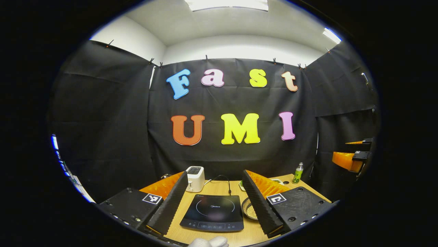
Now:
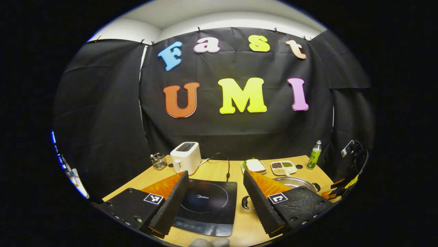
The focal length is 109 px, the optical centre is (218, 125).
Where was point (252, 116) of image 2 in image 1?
[247, 146]
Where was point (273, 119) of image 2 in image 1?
[264, 148]
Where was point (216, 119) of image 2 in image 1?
[217, 148]
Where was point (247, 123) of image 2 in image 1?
[243, 152]
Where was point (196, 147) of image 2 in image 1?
[202, 171]
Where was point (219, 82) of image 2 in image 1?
[222, 117]
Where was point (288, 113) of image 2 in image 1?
[277, 142]
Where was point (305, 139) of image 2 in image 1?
[290, 162]
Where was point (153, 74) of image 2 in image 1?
[161, 100]
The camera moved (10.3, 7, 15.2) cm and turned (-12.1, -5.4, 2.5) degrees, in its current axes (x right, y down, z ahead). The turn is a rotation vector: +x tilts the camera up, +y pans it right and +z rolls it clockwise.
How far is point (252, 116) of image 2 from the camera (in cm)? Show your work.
Same point in image 1: (247, 146)
Lens distortion: too large to triangulate
Depth ≈ 73.7 cm
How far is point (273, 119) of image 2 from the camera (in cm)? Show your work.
Same point in image 1: (264, 148)
Lens distortion: too large to triangulate
Depth ≈ 70.6 cm
